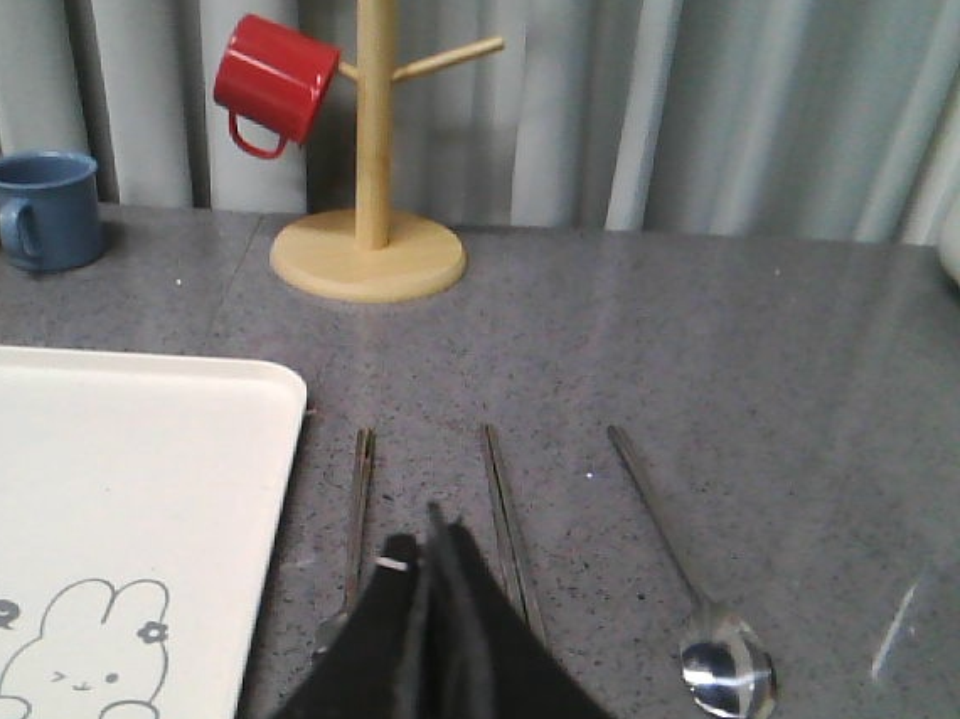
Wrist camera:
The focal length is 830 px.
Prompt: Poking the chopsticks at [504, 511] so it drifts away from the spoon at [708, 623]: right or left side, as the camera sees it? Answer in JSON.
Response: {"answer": "right"}

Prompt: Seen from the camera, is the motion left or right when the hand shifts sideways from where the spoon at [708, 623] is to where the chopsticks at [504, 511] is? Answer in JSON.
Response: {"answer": "left"}

